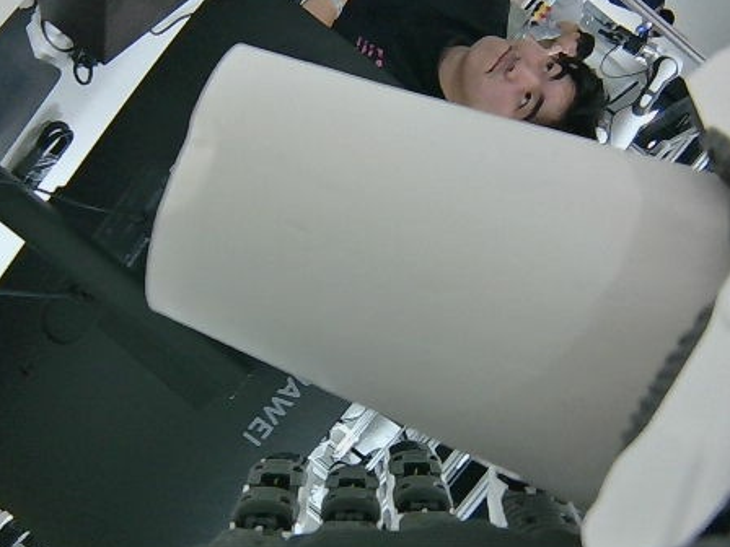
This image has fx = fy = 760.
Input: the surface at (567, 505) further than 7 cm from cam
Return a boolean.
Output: True
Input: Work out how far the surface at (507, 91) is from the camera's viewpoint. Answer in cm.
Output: 122.4 cm
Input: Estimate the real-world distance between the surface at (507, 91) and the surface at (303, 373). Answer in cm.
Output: 113.8 cm
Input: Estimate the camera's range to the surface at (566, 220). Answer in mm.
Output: 119 mm
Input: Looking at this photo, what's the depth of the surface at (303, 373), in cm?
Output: 15.6 cm
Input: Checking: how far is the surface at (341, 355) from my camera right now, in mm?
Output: 137 mm
